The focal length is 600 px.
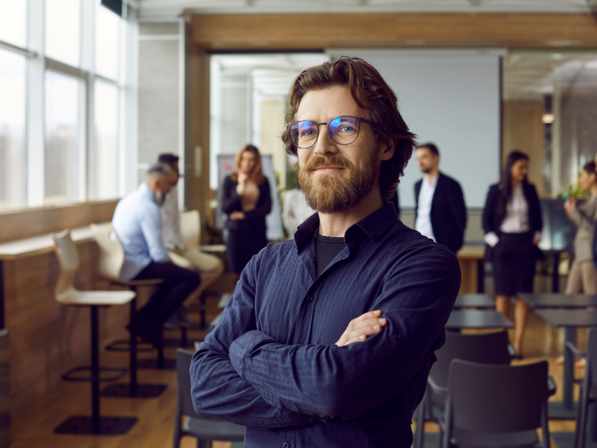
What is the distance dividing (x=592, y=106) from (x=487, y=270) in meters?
2.76

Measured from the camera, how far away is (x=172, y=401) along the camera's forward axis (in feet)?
13.9

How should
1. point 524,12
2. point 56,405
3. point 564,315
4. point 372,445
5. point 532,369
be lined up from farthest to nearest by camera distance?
point 524,12
point 56,405
point 564,315
point 532,369
point 372,445

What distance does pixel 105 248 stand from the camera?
455 centimetres

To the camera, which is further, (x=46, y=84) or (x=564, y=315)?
(x=46, y=84)

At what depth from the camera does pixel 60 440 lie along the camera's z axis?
11.7ft

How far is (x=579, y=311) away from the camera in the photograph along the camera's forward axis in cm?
347

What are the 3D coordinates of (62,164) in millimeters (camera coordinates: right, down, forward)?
(-2187, -550, 5611)

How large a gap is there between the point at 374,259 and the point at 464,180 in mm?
6685

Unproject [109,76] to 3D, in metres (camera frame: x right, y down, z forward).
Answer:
(-2.10, -1.63, 6.71)

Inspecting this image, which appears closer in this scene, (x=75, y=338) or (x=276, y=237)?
(x=75, y=338)

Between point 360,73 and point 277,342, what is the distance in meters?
0.57

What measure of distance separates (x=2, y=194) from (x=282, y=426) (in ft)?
13.1

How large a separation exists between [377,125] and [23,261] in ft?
11.7

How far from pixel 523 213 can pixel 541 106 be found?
3643 millimetres

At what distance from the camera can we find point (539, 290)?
24.4ft

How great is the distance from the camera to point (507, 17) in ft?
23.3

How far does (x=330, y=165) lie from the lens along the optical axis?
1195mm

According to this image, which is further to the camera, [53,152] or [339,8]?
[339,8]

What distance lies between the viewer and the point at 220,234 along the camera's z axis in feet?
26.2

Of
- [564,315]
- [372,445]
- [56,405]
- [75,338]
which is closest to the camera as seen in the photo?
[372,445]

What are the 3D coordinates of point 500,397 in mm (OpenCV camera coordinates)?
(754, 644, 2252)

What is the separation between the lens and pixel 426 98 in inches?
299
